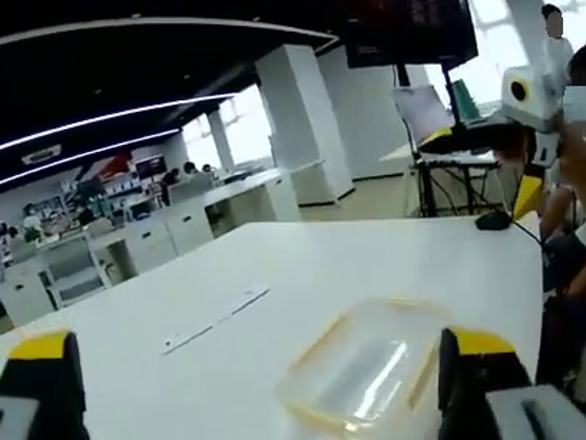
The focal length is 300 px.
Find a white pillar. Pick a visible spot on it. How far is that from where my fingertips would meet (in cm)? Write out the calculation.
Where the fingertips would meet: pixel (252, 312), depth ≈ 12.4 cm
White pillar: pixel (305, 132), depth ≈ 441.6 cm
Ahead = object depth − fingertip depth = 441.6 − 12.4 = 429.2 cm
Right of the fingertips ≈ 71.4 cm
Down from the fingertips ≈ -100.3 cm
Total distance = √(ahead² + right² + down²) = √(429.2² + 71.4² + (-100.3)²) = 446.5 cm
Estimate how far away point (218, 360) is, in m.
0.458
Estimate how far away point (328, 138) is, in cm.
453.1
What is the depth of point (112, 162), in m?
5.733
